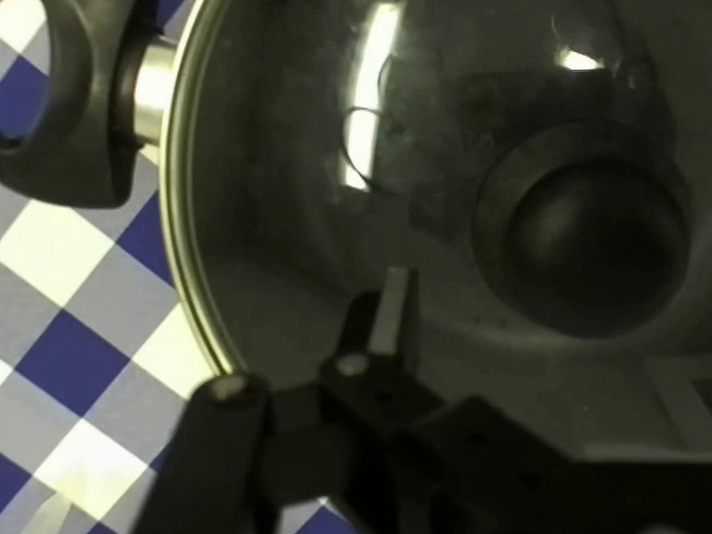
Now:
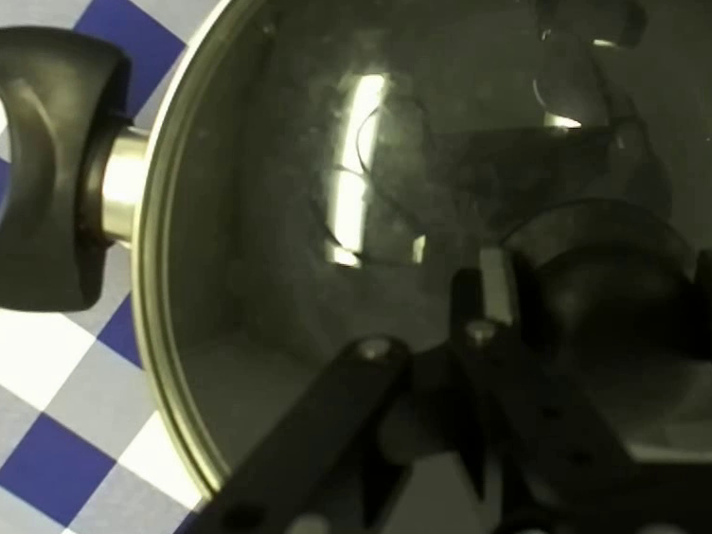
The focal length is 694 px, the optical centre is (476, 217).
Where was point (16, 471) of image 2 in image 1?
[36, 362]
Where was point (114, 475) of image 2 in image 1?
[127, 372]
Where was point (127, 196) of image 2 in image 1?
[156, 101]
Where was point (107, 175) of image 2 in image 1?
[139, 81]
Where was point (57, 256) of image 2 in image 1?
[90, 153]
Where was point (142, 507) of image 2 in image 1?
[152, 404]
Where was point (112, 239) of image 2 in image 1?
[141, 142]
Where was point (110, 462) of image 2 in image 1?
[124, 360]
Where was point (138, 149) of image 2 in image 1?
[167, 57]
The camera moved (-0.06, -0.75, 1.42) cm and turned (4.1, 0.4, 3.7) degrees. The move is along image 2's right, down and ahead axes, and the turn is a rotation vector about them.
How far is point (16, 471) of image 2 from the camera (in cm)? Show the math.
In image 1: (36, 362)
Lens distortion: small
Without the rotation = (36, 362) rotated by (-4.1, -0.4, -3.7) degrees = (33, 445)
Disparity in y = 445 - 471 = -26 px
Pixels from centre = 445 - 217 = 228 px
Depth = (focal length × move down - pixels from centre × move ahead) / disparity = (694 × (-0.75) - 228 × 1.42) / (-26) = (-520.5 - 323.76) / (-26) = -844.26 / (-26) = 32.5 cm
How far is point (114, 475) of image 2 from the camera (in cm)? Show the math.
In image 1: (127, 372)
Lens distortion: small
Without the rotation = (127, 372) rotated by (-4.1, -0.4, -3.7) degrees = (126, 449)
Disparity in y = 449 - 475 = -26 px
Pixels from centre = 449 - 217 = 232 px
Depth = (focal length × move down - pixels from centre × move ahead) / disparity = (694 × (-0.75) - 232 × 1.42) / (-26) = (-520.5 - 329.44) / (-26) = -849.94 / (-26) = 32.7 cm
